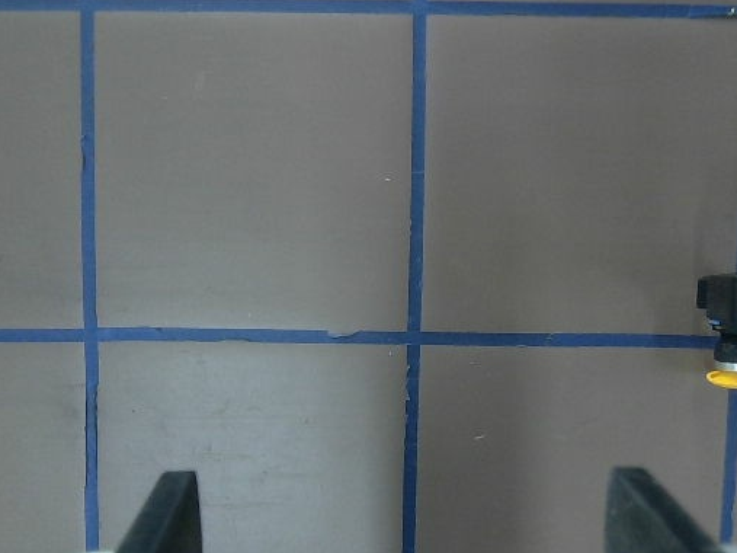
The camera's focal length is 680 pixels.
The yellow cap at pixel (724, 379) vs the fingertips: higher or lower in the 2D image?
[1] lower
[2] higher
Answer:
2
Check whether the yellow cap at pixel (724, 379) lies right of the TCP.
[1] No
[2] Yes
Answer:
2
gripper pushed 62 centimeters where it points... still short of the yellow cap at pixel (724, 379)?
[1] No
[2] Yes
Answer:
1
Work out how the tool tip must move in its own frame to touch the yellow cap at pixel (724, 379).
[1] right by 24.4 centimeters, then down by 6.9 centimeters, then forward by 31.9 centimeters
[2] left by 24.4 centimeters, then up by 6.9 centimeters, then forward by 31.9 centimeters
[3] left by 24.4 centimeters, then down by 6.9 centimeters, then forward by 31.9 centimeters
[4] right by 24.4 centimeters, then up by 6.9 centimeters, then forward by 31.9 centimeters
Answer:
1
